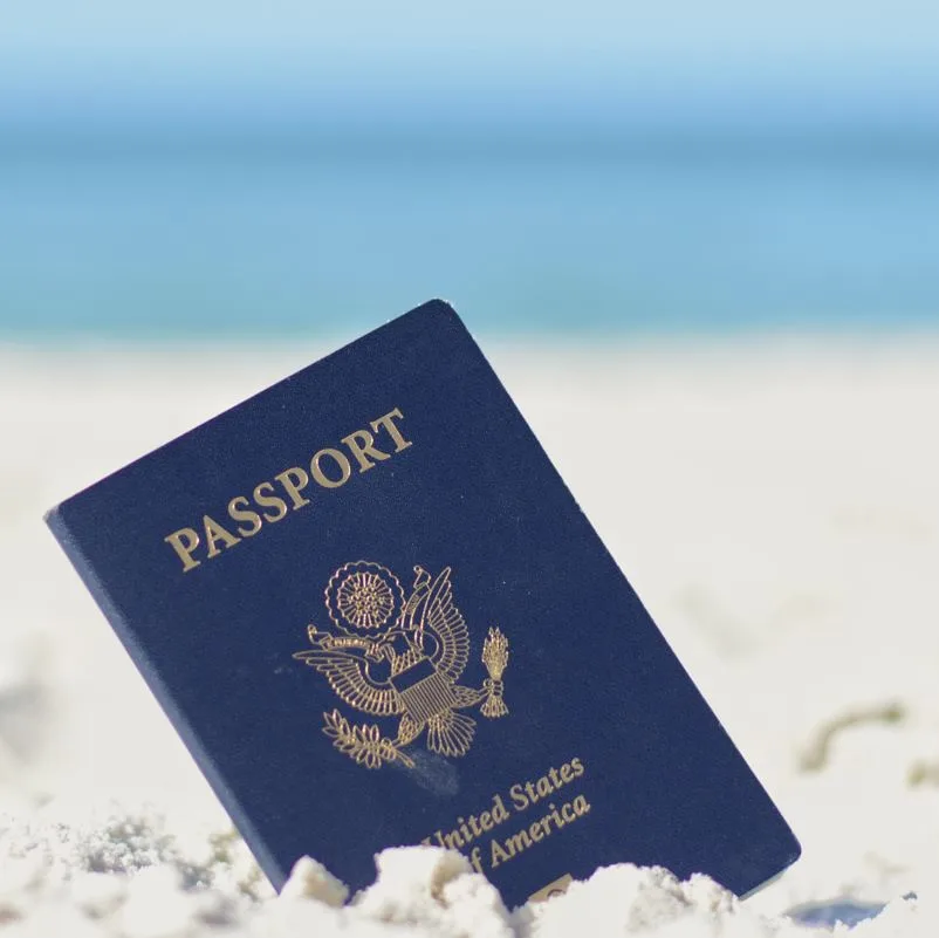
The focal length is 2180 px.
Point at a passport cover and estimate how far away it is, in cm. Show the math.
Position in the image: (410, 635)
Opposite edges: (152, 453), (761, 881)
Size in the image = sqrt((761 - 152)^2 + (881 - 453)^2) = 744 px
True size ≈ 14.2 cm
Distance from the camera = focal length * true size / size in the image = 2180 * 14.2 / 744 = 41.6 cm
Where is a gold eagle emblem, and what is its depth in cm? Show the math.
Position in the image: (402, 663)
Opposite edges: (338, 569), (463, 754)
Size in the image = sqrt((463 - 338)^2 + (754 - 569)^2) = 223 px
True size ≈ 4.2 cm
Distance from the camera = focal length * true size / size in the image = 2180 * 4.2 / 223 = 41.1 cm
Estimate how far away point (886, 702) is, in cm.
51.4
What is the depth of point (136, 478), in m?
0.405
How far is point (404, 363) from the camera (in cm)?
42.9
